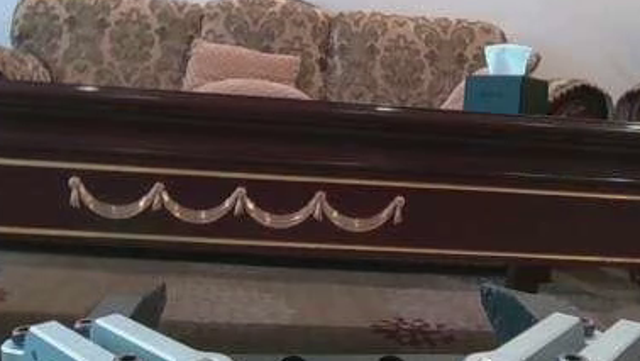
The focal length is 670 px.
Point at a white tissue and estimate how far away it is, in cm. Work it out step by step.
Pixel: (507, 60)
Edges: (486, 59), (529, 59)
Size in the image = 529 - 486 = 43 px
Real size: about 8.1 cm
Distance from the camera = focal length * real size / size in the image = 670 * 8.1 / 43 = 126.2 cm
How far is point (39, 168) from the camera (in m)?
0.881
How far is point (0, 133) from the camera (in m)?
0.871
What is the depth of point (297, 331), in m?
1.521
